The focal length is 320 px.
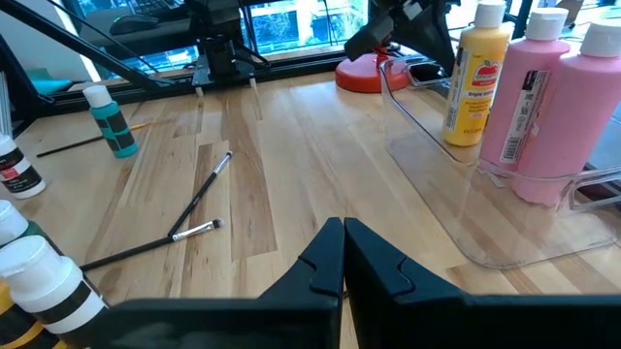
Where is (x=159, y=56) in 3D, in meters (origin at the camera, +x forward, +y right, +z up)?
(0.870, -0.437, 0.330)

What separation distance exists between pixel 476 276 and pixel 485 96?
0.204m

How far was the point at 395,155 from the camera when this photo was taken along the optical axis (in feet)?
1.311

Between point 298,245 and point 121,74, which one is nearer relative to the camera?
point 298,245

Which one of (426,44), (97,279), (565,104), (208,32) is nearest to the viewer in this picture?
(565,104)

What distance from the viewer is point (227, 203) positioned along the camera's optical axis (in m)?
0.356

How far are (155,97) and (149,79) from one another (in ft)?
0.113

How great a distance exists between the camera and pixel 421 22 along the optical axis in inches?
13.17

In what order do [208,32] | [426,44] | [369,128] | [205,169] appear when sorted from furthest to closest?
1. [208,32]
2. [369,128]
3. [205,169]
4. [426,44]

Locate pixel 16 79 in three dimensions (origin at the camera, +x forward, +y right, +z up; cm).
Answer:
(54.6, -52.6, 16.8)

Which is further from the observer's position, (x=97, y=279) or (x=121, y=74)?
(x=121, y=74)

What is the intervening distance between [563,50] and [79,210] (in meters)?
0.521

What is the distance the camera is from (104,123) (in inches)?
16.64

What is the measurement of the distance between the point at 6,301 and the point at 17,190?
0.847ft

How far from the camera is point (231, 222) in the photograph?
33.1cm

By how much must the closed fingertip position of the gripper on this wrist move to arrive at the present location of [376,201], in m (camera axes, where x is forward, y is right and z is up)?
(0.230, 0.055, -0.010)

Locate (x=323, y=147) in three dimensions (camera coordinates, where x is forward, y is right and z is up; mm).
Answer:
(434, 10, 38)

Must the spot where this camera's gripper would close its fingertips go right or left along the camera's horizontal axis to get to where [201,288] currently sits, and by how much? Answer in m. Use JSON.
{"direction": "left", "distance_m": 0.110}

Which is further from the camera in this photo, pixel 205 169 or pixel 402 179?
pixel 205 169

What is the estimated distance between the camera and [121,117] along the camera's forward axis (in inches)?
17.19

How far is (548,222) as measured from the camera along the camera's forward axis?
10.14 inches

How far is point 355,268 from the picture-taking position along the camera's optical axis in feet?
0.272

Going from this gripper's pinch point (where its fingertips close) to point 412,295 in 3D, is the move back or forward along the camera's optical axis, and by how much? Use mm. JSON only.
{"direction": "back", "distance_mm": 53}

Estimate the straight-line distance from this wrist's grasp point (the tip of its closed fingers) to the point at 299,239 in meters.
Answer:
0.202

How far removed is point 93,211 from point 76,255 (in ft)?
0.218

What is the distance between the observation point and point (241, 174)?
0.399 m
